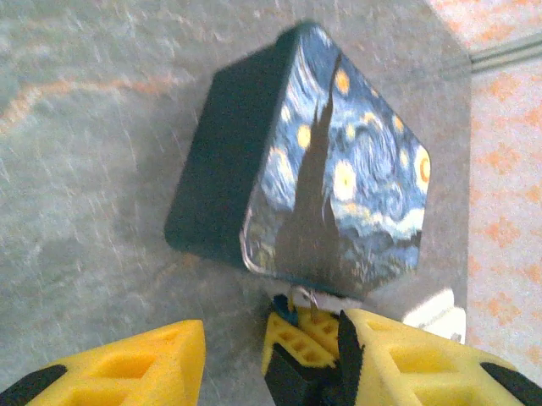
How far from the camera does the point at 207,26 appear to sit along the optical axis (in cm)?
21.2

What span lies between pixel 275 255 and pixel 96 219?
93 mm

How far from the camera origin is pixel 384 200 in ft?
0.707

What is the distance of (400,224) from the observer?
23.2 cm

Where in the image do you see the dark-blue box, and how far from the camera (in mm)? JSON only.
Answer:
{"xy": [339, 169], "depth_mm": 182}

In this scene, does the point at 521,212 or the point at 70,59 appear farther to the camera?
the point at 521,212

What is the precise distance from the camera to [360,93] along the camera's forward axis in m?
0.195

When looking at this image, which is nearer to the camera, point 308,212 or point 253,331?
point 308,212

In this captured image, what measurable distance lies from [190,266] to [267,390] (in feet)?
0.393

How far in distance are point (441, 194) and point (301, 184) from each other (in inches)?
16.42

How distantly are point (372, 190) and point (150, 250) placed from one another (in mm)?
136

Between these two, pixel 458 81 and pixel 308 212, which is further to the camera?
pixel 458 81

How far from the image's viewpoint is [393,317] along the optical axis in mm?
134

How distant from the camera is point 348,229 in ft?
0.615

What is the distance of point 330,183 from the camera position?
0.177 metres

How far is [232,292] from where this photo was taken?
22.5 centimetres

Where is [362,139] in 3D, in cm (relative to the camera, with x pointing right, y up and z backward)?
(5.7, 3.8, -19.8)

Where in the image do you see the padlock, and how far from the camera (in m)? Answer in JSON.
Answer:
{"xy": [286, 311], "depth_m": 0.238}

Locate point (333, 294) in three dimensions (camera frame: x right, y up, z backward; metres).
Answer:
(0.036, -0.050, -0.181)
